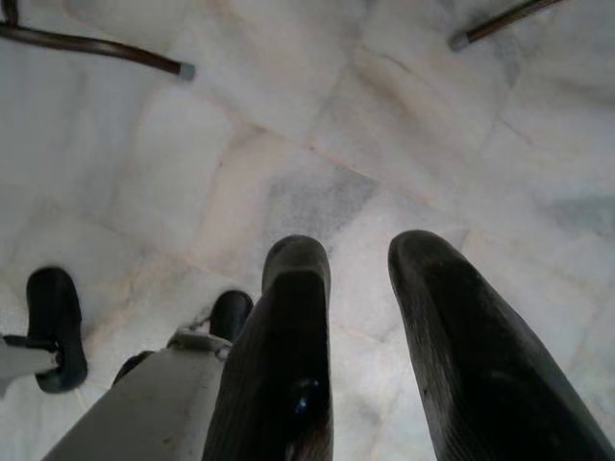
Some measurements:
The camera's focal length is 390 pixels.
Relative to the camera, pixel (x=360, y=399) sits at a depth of 25.9 inches.
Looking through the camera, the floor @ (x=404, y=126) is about 26.0 inches away.
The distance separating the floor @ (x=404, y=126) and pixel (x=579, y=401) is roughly 25.3 inches.
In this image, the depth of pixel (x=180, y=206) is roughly 25.0 inches.
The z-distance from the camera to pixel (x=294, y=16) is 25.3 inches.
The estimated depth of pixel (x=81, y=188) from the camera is 24.6 inches.
